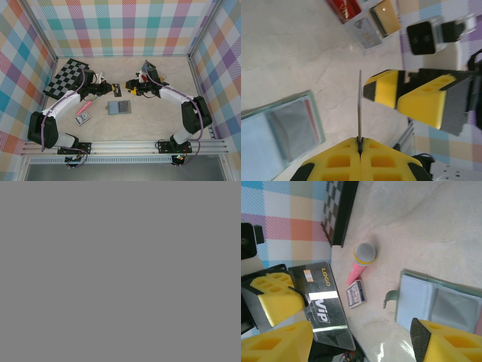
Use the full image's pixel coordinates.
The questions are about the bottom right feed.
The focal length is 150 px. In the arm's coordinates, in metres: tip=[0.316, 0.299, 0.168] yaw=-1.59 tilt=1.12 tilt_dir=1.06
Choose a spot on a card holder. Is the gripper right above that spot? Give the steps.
Card holder: pixel (436, 301)
Spot straight below the gripper: (477, 300)
Error right in the image ≈ -0.048 m
Error up in the image ≈ -0.010 m
Image right, in the arm's axes = (cos(yaw), sin(yaw)) = (cos(-1.59), sin(-1.59)) = (-0.019, -1.000)
Image up, in the arm's axes = (-sin(yaw), cos(yaw)) = (1.000, -0.019)
Move = error right × image right + error up × image up = -0.048 × (-0.019, -1.000) + (-0.010) × (1.000, -0.019) = (-0.009, 0.048) m
Goal = tip + move = (0.316, 0.299) + (-0.009, 0.048) = (0.307, 0.347) m
Distance to move = √((-0.009)² + 0.048²) = 0.049 m
Lined up (within 0.02 m)? 0.049 ≥ 0.02, so no
